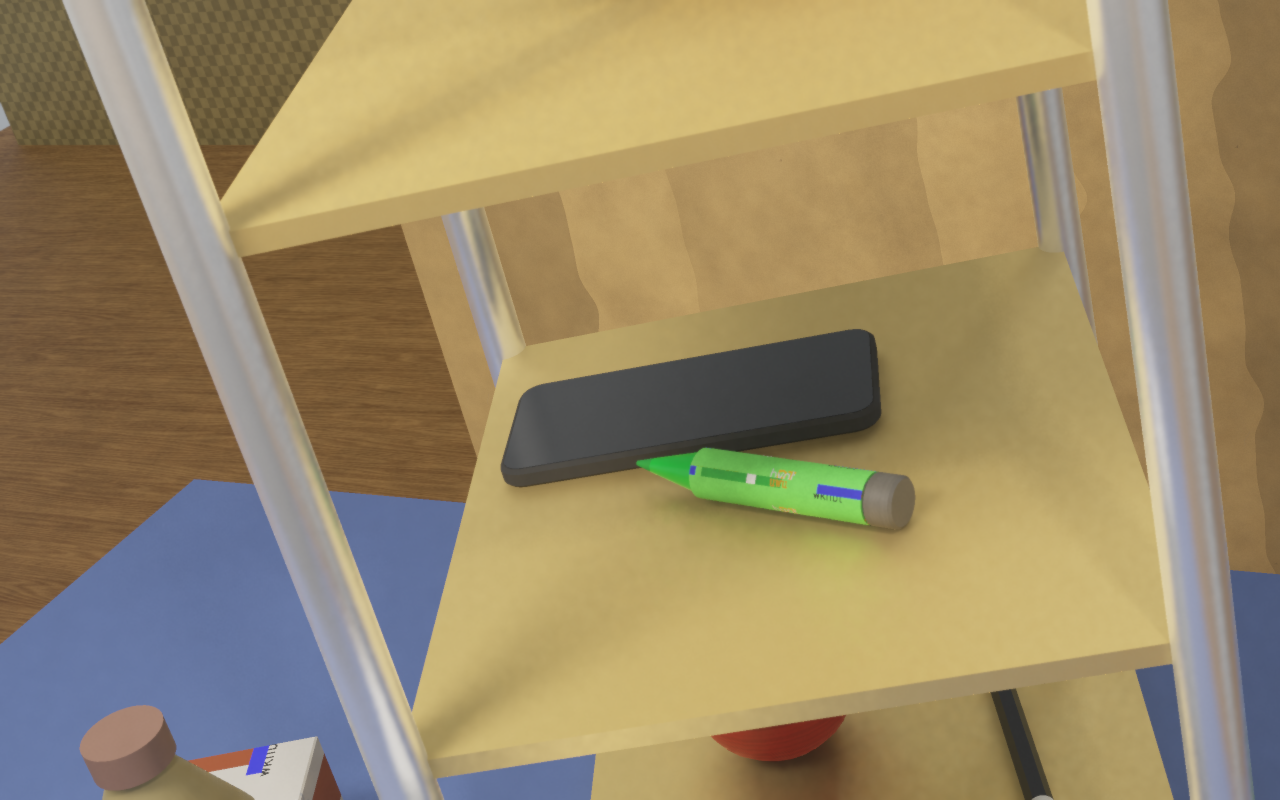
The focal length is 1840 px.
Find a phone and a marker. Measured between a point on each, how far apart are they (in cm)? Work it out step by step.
Phone: at (695, 407), depth ≈ 70.3 cm
Marker: at (791, 486), depth ≈ 62.4 cm
Difference in the image plane ≈ 4.0 cm
Depth difference = 70.3 - 62.4 = 7.9 cm
Total distance = sqrt(difference in the image plane^2 + depth difference^2) = sqrt(4.0^2 + 7.9^2) = 8.9 cm
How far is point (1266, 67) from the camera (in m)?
1.017
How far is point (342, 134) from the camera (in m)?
0.532
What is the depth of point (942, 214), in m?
1.164
